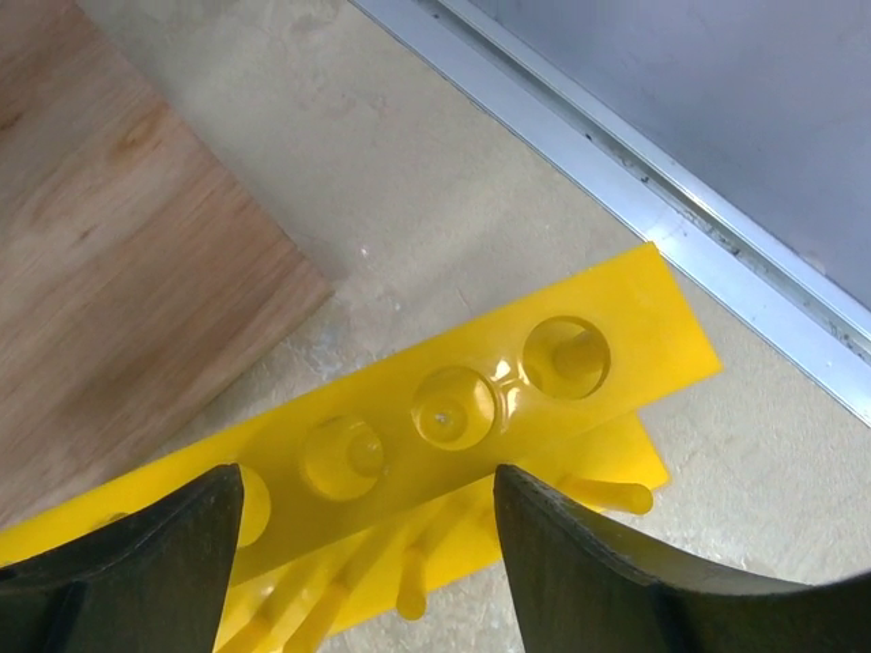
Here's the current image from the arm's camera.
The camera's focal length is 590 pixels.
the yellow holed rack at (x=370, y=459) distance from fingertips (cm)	0.6
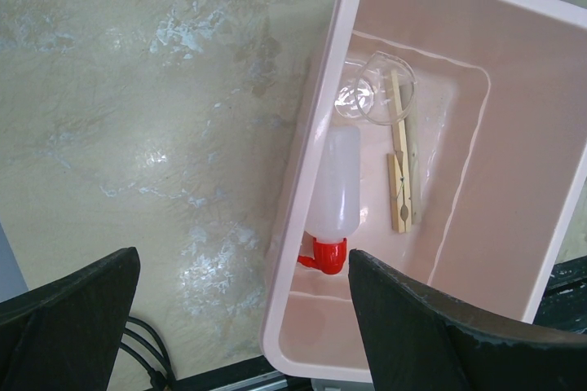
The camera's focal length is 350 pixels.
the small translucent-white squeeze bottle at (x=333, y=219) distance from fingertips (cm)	20.3
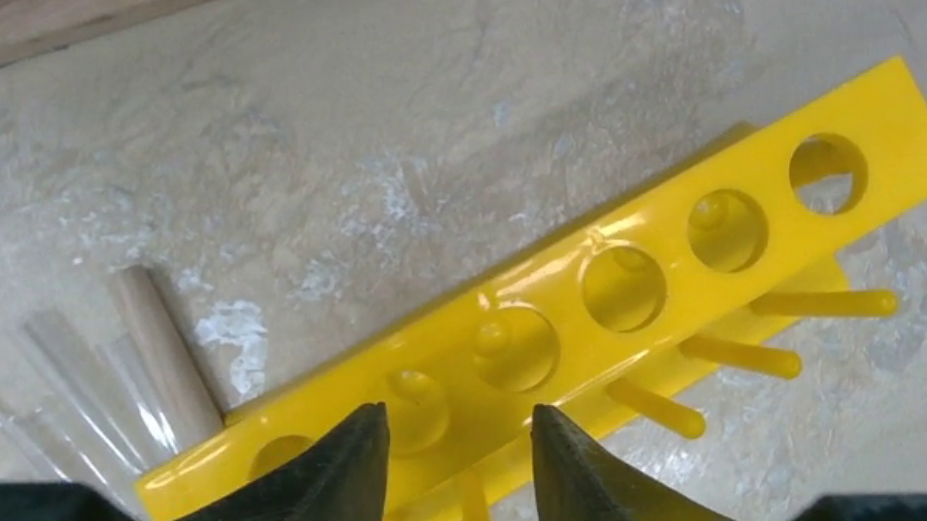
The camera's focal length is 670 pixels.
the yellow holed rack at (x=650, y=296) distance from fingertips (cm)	6.0
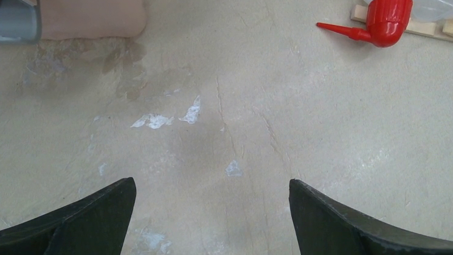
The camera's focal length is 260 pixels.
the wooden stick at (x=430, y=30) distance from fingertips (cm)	27.6
